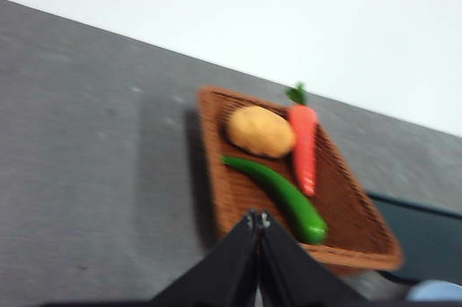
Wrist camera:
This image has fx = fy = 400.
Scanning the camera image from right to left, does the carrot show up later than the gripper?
no
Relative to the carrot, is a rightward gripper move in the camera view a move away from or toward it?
toward
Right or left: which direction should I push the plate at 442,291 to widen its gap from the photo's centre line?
right
